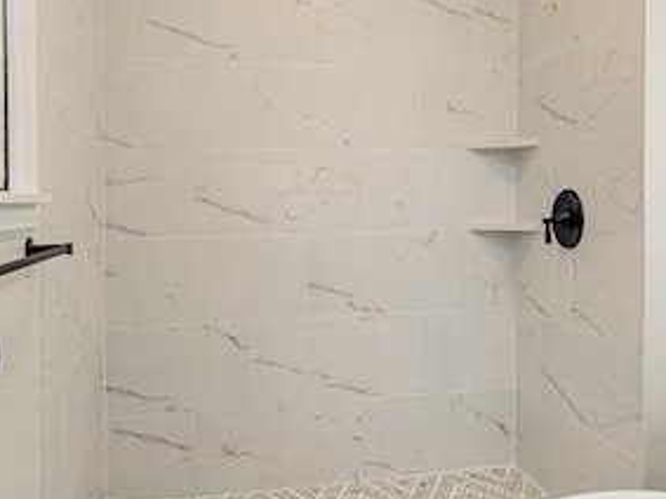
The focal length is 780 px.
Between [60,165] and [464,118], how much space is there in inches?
56.9

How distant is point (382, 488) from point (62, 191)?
4.88ft

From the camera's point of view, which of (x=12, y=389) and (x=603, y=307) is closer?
(x=12, y=389)

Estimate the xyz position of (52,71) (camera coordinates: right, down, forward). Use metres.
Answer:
(-0.63, -0.41, 1.86)

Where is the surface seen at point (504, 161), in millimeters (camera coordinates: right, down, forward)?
(634, -324, 2824)

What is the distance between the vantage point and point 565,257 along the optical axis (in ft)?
7.93

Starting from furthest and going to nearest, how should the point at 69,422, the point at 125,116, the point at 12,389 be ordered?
the point at 125,116 > the point at 69,422 > the point at 12,389

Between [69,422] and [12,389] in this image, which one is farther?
[69,422]

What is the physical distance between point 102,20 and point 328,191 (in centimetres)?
91

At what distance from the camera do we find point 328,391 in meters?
2.78

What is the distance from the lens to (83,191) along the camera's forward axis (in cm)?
227

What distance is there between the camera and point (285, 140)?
8.94 ft

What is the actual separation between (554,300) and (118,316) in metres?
1.44

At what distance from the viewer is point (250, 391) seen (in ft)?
8.99

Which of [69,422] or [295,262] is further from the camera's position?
[295,262]

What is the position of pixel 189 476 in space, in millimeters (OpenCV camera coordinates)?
(-476, 767, 2703)

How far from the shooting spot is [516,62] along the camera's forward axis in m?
2.80

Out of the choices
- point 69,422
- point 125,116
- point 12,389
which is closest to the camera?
point 12,389

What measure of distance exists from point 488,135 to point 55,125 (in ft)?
5.03

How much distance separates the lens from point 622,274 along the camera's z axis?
206 centimetres

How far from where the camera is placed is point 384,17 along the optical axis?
275cm

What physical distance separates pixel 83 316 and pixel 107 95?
0.77m

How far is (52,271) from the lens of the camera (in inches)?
72.0
